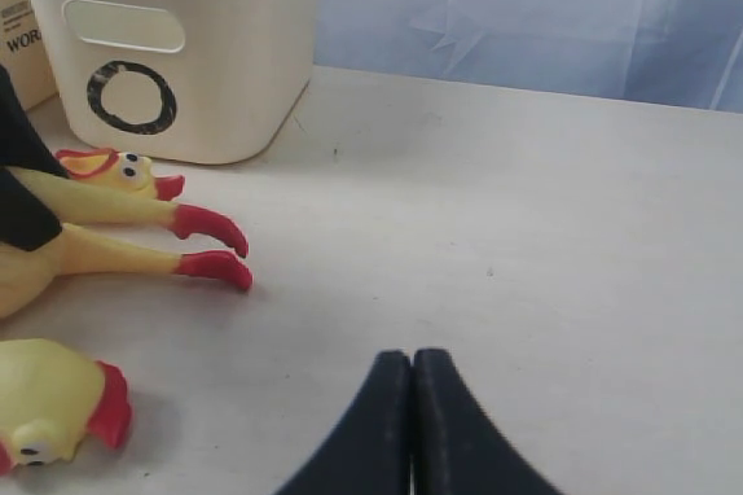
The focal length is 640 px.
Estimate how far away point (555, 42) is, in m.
0.759
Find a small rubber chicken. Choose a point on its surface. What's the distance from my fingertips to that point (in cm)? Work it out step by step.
Where the fingertips would meet: pixel (409, 395), depth ≈ 12.0 cm
Small rubber chicken: pixel (61, 395), depth ≈ 27.4 cm
Forward = object depth − fingertip depth = 27.4 − 12.0 = 15.4 cm
Right of the fingertips ≈ -14.9 cm
Down from the fingertips ≈ 4.0 cm
Total distance = √(forward² + right² + down²) = √(15.4² + (-14.9)² + 4.0²) = 21.8 cm
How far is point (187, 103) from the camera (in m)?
0.451
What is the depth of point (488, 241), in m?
0.448
